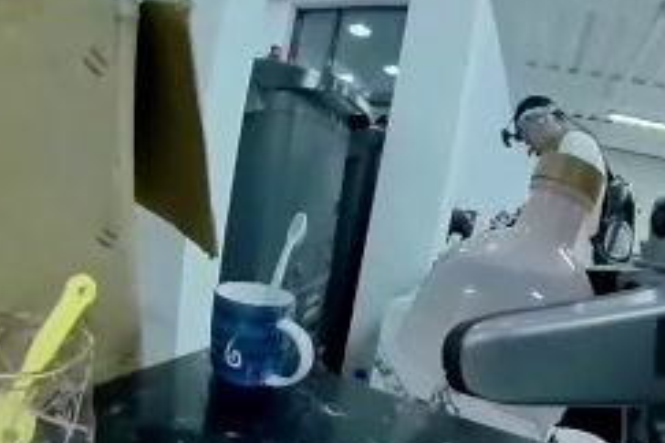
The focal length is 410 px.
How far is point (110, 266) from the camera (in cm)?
28.7
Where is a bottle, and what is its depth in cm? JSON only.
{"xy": [524, 266], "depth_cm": 14.7}
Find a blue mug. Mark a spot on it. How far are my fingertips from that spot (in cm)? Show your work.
Where the fingertips would meet: pixel (378, 433), depth ≈ 11.0 cm
Blue mug: pixel (250, 315), depth ≈ 33.8 cm
Ahead = object depth - fingertip depth = 33.8 - 11.0 = 22.8 cm
Right of the fingertips ≈ -9.2 cm
Down from the fingertips ≈ 0.7 cm
Straight-line distance = sqrt(ahead^2 + right^2 + down^2) = sqrt(22.8^2 + (-9.2)^2 + 0.7^2) = 24.6 cm
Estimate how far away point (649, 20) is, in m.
2.615
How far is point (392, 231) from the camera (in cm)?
139.4
